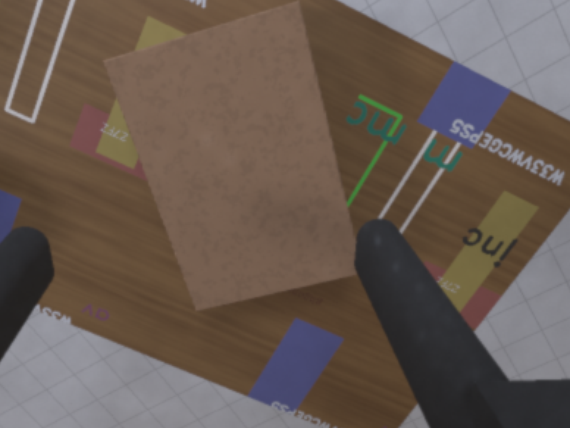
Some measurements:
Prompt: how far away is the box at (240, 156) from the camera in this shot
Response: 7.8 inches

Prompt: How far away does the spot at pixel (456, 136) sit from the point where this was shot?
Response: 10.0 inches

Prompt: how much farther is the spot at pixel (62, 359) compared to the spot at pixel (301, 244)
Response: 3.4 inches

Prompt: Which object, the spot at pixel (425, 250) or the spot at pixel (356, 419), has more distance to the camera?
Response: The spot at pixel (356, 419)

Prompt: Depth check: which is nearer the camera, the spot at pixel (52, 416) or the spot at pixel (75, 71)?
Response: The spot at pixel (75, 71)

Prompt: Distance, the spot at pixel (301, 244) to the box at (240, 156)?
Response: 2.1 inches

